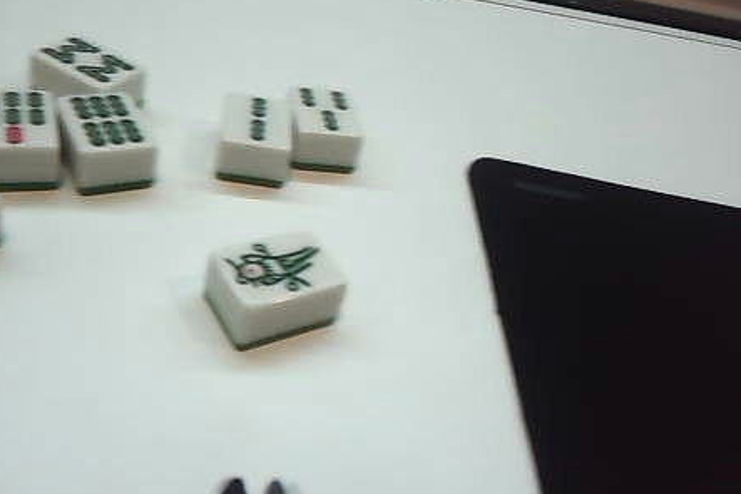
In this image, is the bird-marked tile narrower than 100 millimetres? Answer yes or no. yes
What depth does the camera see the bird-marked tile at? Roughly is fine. 268 millimetres
